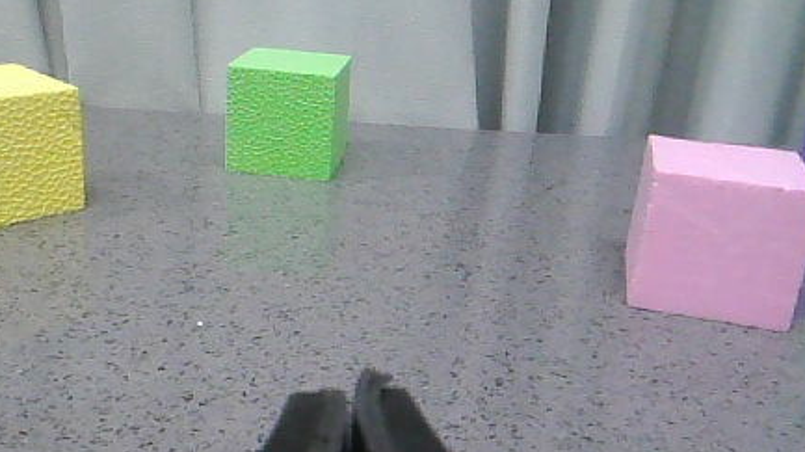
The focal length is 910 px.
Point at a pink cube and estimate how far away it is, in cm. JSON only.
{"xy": [727, 214], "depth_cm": 35.7}
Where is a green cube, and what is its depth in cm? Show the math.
Position in the image: (285, 93)
Edges: (283, 175), (290, 51)
Apparent size = √((290 - 283)² + (175 - 51)²) = 124 px
True size ≈ 7.3 cm
Distance = focal length × true size / apparent size = 910 × 7.3 / 124 = 53.6 cm
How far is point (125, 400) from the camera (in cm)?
28.9
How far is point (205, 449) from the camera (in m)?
0.268
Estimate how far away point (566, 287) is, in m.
0.397
